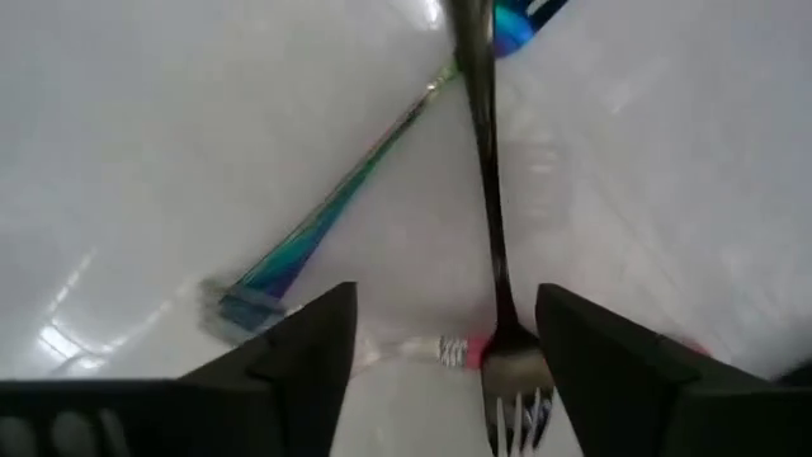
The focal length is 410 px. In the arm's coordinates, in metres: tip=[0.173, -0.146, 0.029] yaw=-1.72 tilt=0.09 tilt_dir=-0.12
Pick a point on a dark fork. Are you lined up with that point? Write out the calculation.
Dark fork: at (492, 217)
Going straight down, the gripper lands at: (441, 256)
Gap right in the image: about 0.016 m
Gap up in the image: about 0.016 m
Image right, in the arm's axes = (cos(yaw), sin(yaw)) = (cos(-1.72), sin(-1.72)) = (-0.149, -0.989)
Image up, in the arm's axes = (-sin(yaw), cos(yaw)) = (0.989, -0.149)
Move = gap right * image right + gap up * image up = 0.016 * (-0.149, -0.989) + 0.016 * (0.989, -0.149) = (0.013, -0.018) m
Goal = tip + move = (0.173, -0.146) + (0.013, -0.018) = (0.186, -0.164) m
Length of the move = sqrt(0.013^2 + (-0.018)^2) = 0.022 m
Lined up (within 0.02 m)? 0.022 >= 0.02, so no
